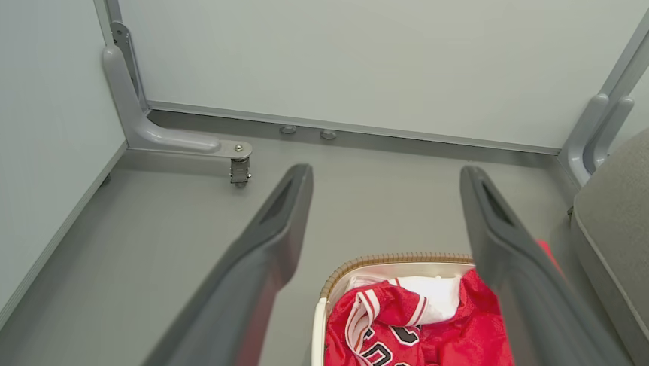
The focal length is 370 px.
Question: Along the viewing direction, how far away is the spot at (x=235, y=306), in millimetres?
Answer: About 71 millimetres from the camera.

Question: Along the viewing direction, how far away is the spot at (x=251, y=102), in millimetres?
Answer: About 790 millimetres from the camera.

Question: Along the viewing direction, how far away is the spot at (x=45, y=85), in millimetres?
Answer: About 490 millimetres from the camera.

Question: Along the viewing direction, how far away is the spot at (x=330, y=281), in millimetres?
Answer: About 438 millimetres from the camera.

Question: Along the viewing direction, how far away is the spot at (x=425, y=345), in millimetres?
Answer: About 444 millimetres from the camera.

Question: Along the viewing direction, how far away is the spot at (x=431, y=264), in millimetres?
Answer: About 476 millimetres from the camera.

